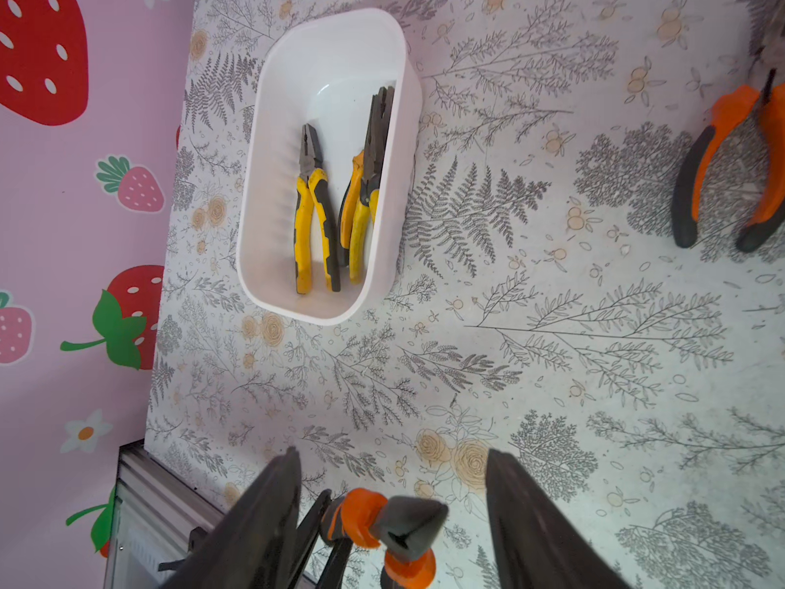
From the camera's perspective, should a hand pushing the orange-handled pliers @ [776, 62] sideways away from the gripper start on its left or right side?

left

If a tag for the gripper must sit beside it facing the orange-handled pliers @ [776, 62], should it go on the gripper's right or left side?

right

